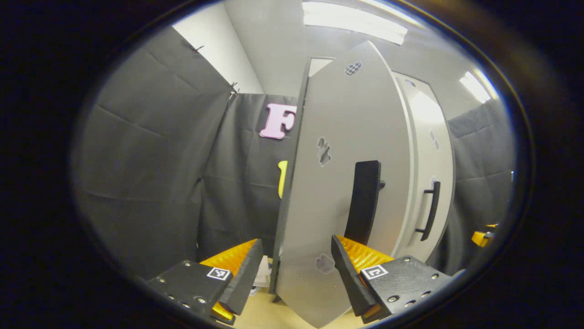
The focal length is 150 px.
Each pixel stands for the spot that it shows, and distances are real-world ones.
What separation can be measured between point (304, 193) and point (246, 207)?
78.0cm

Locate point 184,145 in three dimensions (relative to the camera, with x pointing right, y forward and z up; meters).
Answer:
(-0.721, 0.776, 0.156)

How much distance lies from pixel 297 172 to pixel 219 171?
2.743ft

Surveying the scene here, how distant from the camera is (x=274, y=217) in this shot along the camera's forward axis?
0.95 meters

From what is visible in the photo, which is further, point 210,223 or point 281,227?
point 210,223

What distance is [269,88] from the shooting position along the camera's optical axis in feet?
9.51

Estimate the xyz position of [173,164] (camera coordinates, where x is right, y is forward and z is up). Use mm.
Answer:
(-749, 694, 17)

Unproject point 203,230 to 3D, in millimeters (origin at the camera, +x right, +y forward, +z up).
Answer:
(-664, 851, -540)

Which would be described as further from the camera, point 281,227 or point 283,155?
point 283,155

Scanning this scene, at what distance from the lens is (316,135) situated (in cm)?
31.5

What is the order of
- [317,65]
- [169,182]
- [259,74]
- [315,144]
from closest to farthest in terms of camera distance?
[315,144], [317,65], [169,182], [259,74]

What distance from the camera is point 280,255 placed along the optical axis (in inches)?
13.22

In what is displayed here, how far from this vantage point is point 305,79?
1.388ft

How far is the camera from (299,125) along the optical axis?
1.280ft

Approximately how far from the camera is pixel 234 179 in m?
0.99

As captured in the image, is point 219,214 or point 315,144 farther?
point 219,214

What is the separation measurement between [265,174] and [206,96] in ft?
2.82

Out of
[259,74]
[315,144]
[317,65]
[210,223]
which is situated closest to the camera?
[315,144]

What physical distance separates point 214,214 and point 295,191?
86.2cm

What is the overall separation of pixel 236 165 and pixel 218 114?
0.53 meters

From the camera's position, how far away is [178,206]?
27.78 inches

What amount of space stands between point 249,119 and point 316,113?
934mm

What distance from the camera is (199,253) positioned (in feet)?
2.55
